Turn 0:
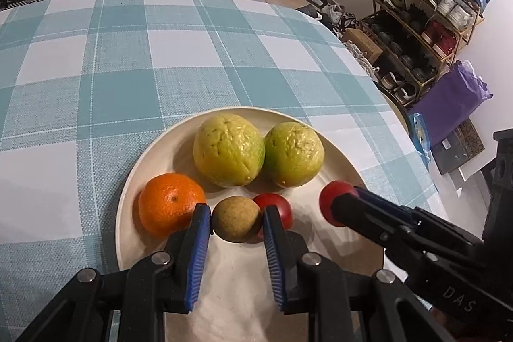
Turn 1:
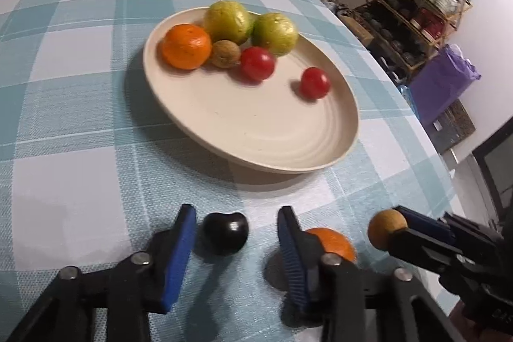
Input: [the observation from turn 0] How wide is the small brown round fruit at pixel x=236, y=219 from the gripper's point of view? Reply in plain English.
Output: The small brown round fruit at pixel x=236, y=219 has a width of 23 mm.
